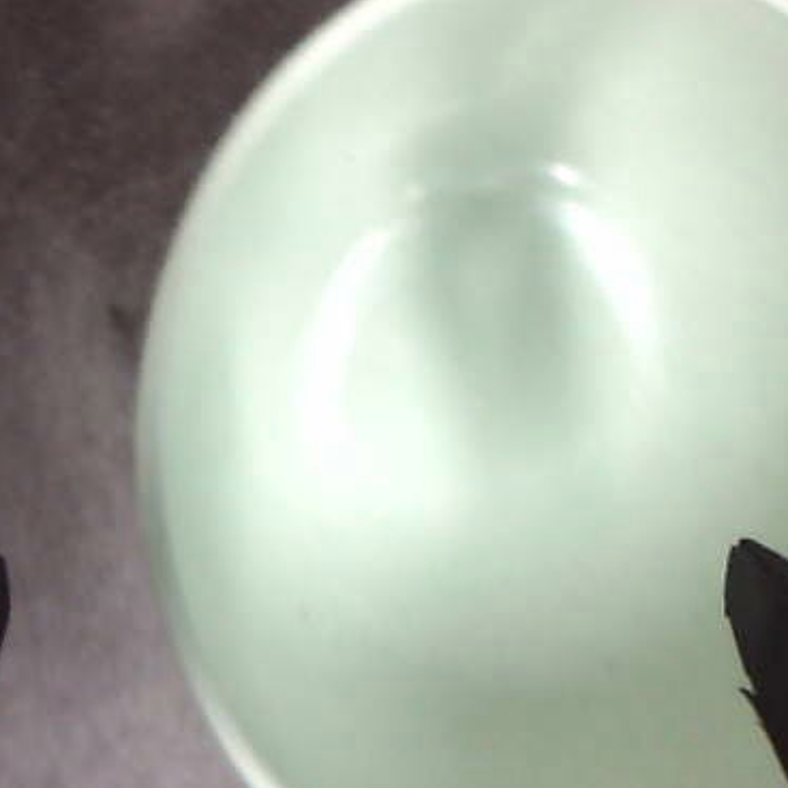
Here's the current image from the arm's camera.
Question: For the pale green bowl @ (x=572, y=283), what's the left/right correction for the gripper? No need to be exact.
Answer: 4 cm right

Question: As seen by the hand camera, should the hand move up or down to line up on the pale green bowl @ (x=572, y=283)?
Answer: up

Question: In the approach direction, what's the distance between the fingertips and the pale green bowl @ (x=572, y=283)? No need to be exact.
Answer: around 8 cm

